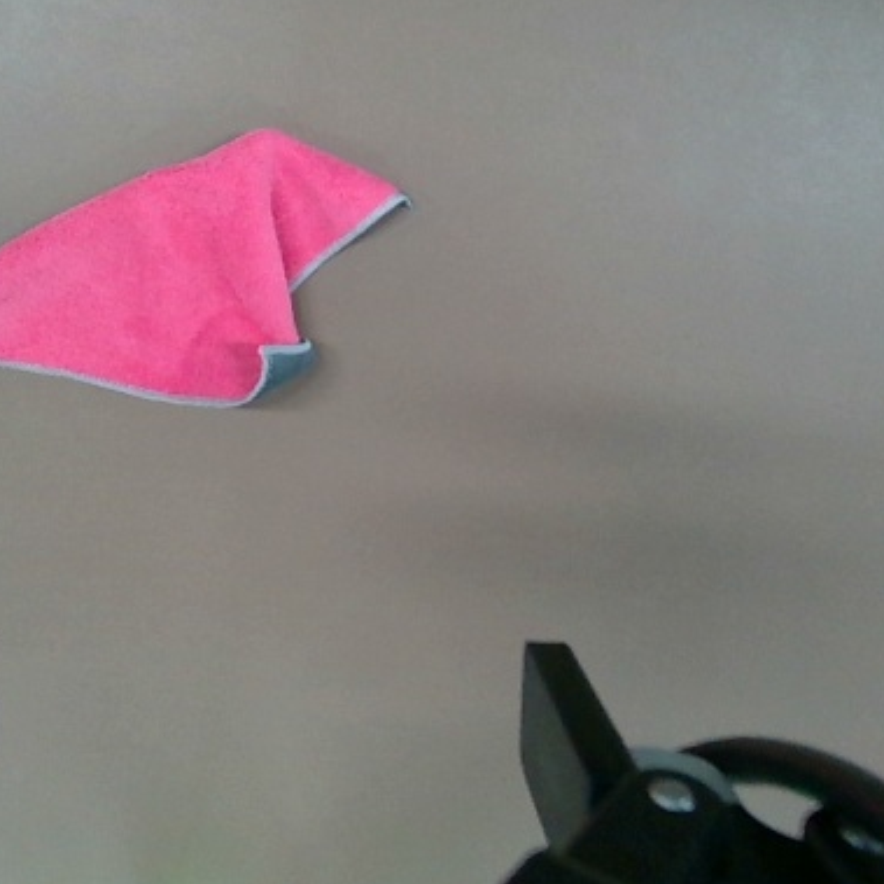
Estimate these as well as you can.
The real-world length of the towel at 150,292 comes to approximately 27.1 cm.
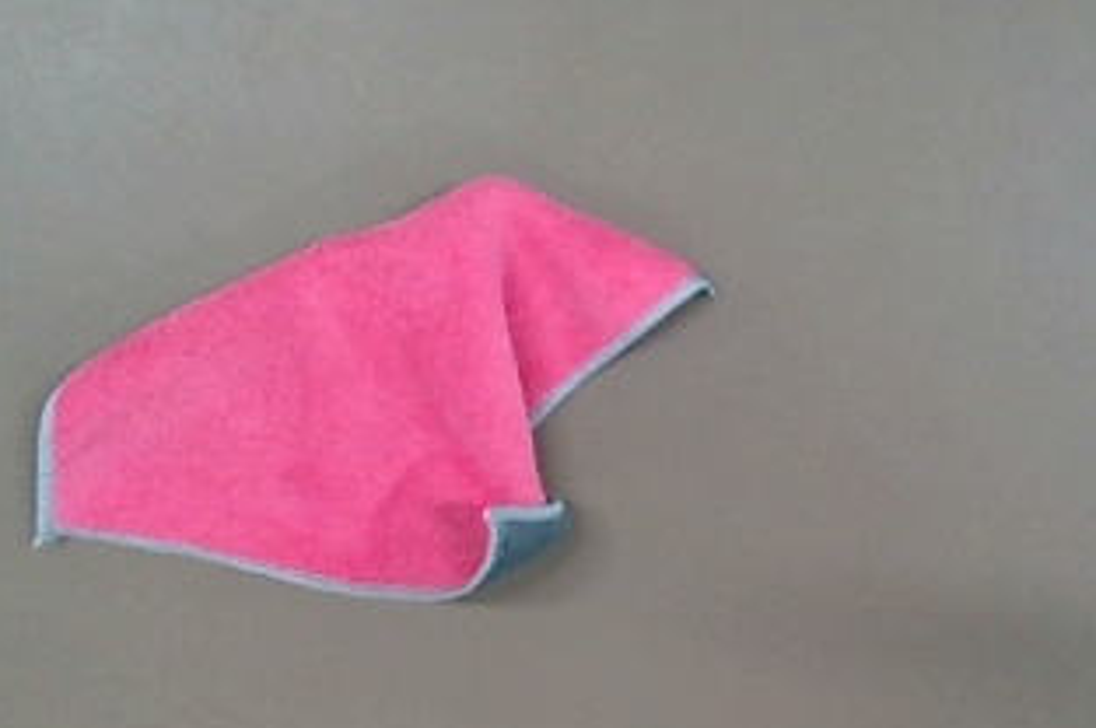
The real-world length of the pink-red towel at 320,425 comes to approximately 26.6 cm.
